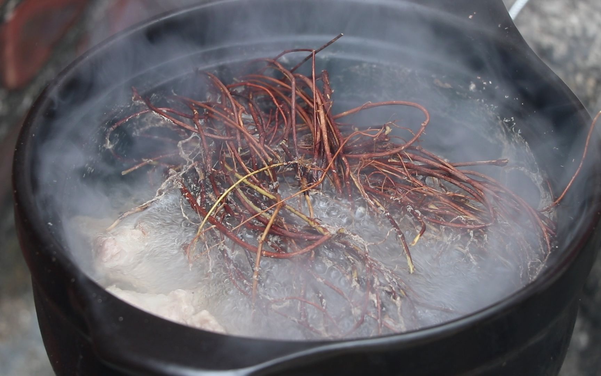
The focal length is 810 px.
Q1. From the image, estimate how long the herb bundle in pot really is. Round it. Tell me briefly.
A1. Roughly 16 cm at its longest.

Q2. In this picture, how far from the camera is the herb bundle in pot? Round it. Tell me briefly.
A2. It's 31 cm away.

